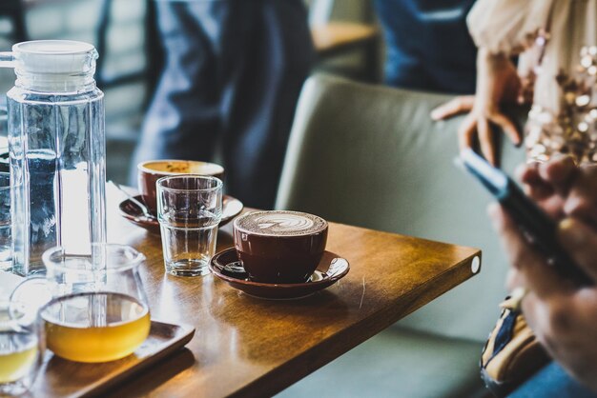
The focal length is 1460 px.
Based on this photo, what's the distance between the coffee cup saucer @ (277,290) and the smartphone @ (525,216)? -> Roughly 0.31 metres
is the white bottle cap closer than 2.5 metres to the camera
Write 1 for yes and 0 for no. -> 1
The coffee cup saucer @ (277,290) or the smartphone @ (525,216): which one is nearer the camera? -> The smartphone
Is the spot at (516,267) or is the second coffee cup @ (279,245) the farther one from the camera? -> The second coffee cup @ (279,245)
Looking at this photo, is the spot at (118,272) farther from the camera than the spot at (374,269)? Write 1 for yes and 0 for no. -> 0
Can you estimate how far the second coffee cup @ (279,245) is from the white bottle cap @ (54,65)? -> Roughly 0.29 metres
Please tell me the depth of the spot at (239,330) as seen from the camera. -> Roughly 1.38 metres
How much is the distance from the spot at (239,330) to the spot at (516,267)? -> Roughly 0.29 metres
